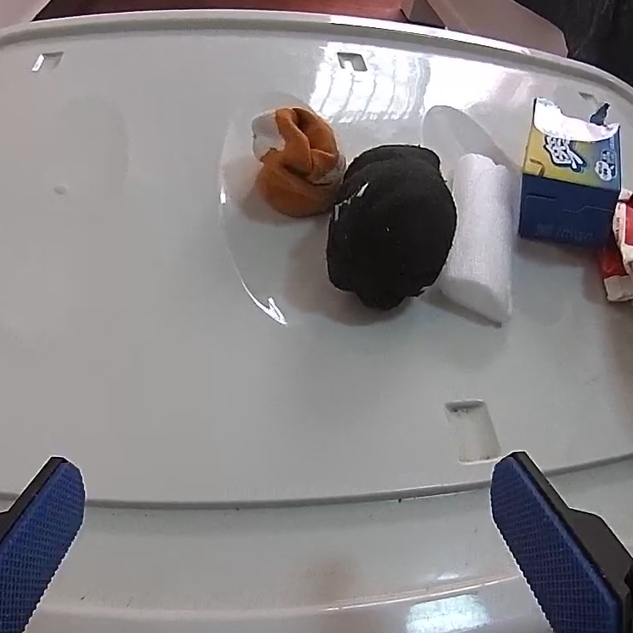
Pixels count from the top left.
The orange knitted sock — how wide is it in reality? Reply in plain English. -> Measured across, the orange knitted sock comes to 3.7 cm.
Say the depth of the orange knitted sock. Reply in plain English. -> The distance between the lens and the orange knitted sock is 23.1 cm.
